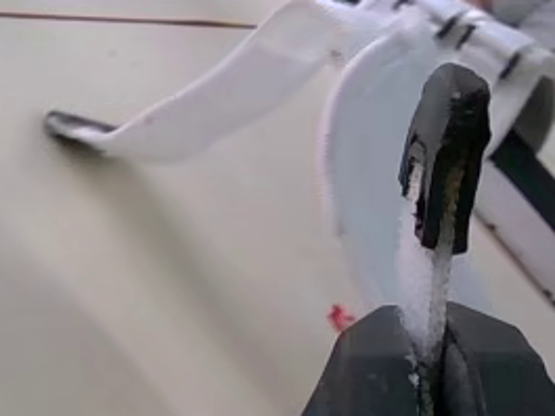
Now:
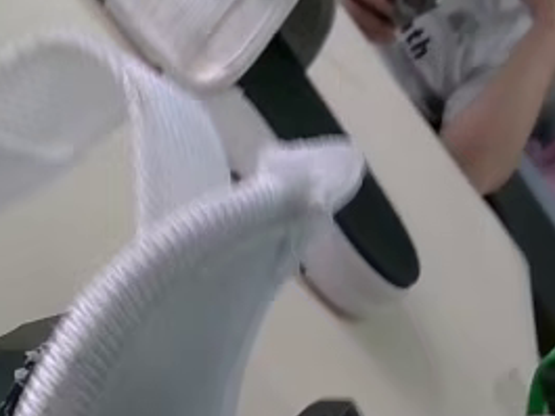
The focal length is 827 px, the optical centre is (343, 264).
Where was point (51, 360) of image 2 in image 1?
moved
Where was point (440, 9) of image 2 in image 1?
out of view
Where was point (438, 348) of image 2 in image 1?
out of view
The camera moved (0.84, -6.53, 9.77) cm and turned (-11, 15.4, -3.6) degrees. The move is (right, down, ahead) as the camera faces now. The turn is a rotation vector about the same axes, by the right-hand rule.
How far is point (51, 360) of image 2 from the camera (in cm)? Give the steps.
Same point in image 1: it moved, so can't triangulate
Estimated depth ≈ 6.2 cm
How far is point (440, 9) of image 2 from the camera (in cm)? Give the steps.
Same point in image 1: out of view, so can't triangulate
Estimated depth ≈ 100.3 cm
